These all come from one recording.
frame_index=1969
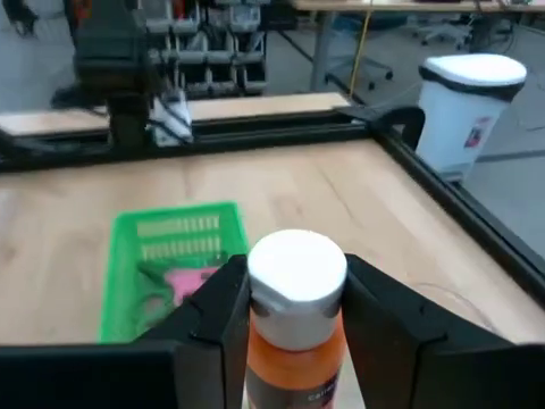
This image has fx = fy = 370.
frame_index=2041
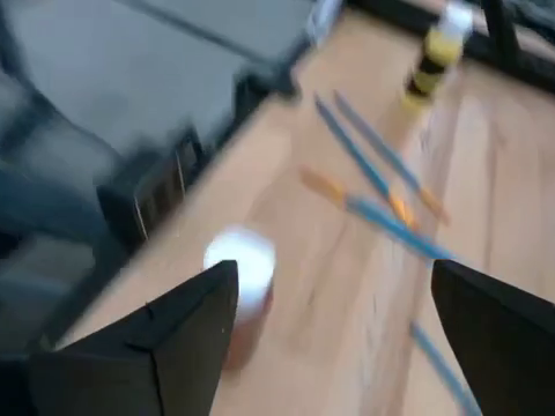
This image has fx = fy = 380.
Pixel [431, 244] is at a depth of 29.2 centimetres.
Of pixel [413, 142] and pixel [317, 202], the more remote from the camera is pixel [413, 142].
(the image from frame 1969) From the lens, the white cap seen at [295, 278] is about 9.3 centimetres away.
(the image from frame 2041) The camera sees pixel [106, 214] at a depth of 22.9 centimetres.
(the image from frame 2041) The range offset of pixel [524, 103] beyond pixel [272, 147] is 12.3 centimetres.
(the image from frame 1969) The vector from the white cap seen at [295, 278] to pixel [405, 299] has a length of 2.7 centimetres.
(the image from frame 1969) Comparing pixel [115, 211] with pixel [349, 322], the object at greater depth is pixel [115, 211].
